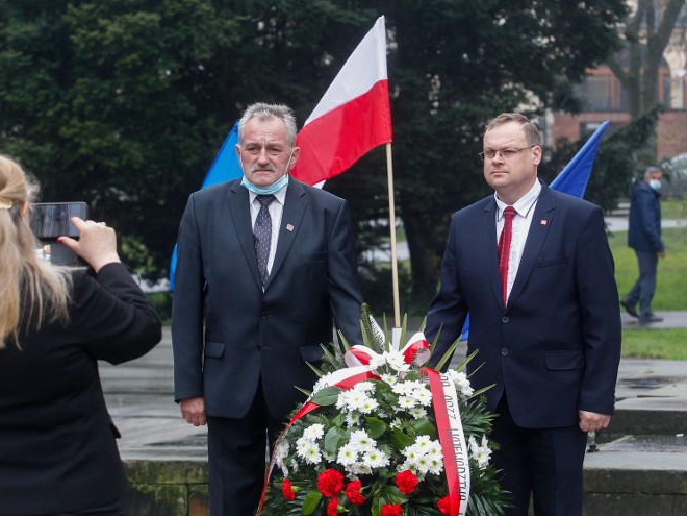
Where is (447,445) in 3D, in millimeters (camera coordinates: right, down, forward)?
(357, 646, 4522)

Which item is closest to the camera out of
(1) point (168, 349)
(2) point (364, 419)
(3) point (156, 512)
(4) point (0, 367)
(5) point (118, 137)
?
(4) point (0, 367)

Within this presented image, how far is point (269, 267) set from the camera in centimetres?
515

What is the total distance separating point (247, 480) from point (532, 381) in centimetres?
118

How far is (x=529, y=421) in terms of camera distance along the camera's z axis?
486 centimetres

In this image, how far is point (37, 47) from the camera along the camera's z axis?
20.0 meters

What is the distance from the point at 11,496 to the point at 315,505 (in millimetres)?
1262

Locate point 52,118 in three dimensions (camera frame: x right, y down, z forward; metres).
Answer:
(-4.46, -2.14, 20.01)

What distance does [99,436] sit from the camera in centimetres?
371

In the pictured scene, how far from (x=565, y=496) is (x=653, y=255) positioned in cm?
1345

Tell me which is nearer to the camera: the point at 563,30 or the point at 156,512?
the point at 156,512

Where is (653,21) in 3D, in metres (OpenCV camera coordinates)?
(7.85, -5.99, 33.35)

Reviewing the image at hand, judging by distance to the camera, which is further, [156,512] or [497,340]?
[156,512]

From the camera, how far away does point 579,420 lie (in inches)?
192

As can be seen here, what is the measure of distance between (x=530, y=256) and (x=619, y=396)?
189 inches

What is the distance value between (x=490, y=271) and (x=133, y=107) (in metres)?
15.3

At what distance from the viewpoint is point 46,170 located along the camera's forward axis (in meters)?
20.2

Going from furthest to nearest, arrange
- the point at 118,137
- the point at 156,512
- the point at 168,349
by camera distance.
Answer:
the point at 118,137 → the point at 168,349 → the point at 156,512

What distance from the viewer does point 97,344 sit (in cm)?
362

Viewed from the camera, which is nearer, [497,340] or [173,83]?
[497,340]

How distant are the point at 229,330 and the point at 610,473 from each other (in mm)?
1995

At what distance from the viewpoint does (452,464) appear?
4.49 metres

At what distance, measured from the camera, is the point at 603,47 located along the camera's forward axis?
23.1 m
